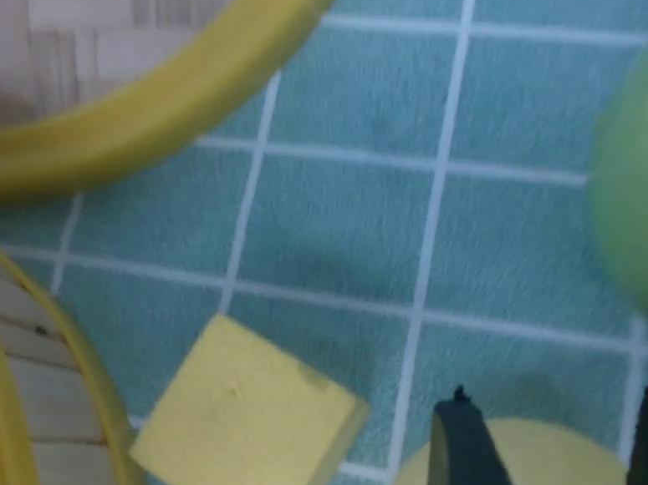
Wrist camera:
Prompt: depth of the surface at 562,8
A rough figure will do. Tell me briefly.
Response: The range from the camera to the surface at 562,8 is 20cm.

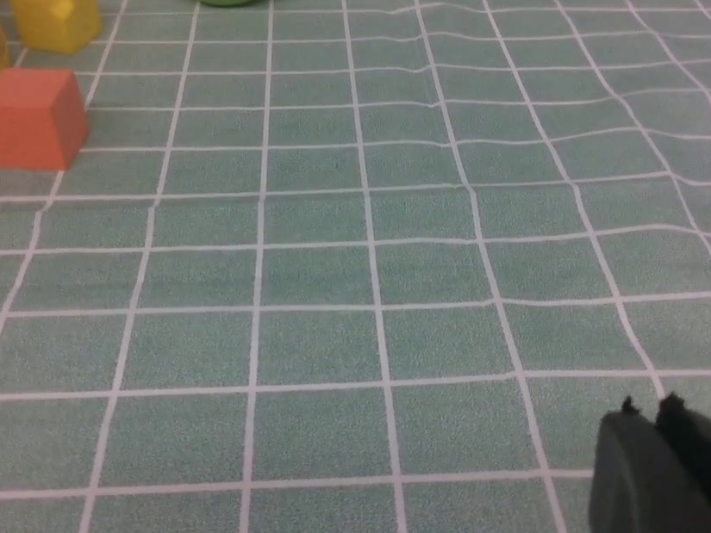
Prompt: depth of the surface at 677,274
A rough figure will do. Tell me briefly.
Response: The range from the camera to the surface at 677,274 is 31cm.

